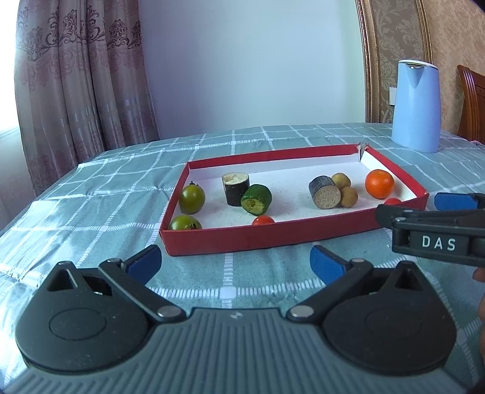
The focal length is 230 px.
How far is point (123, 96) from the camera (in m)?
1.091
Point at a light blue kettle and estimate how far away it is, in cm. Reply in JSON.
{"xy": [416, 122], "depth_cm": 40.8}
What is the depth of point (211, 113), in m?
1.235
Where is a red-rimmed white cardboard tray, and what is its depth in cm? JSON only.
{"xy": [287, 171], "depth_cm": 36.7}
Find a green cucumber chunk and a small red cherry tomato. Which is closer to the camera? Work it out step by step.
Green cucumber chunk: pixel (256, 198), depth ≈ 25.5 cm
Small red cherry tomato: pixel (263, 219), depth ≈ 22.2 cm
Comparison: 22.2 < 25.5
Closer: small red cherry tomato
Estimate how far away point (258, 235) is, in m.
0.208
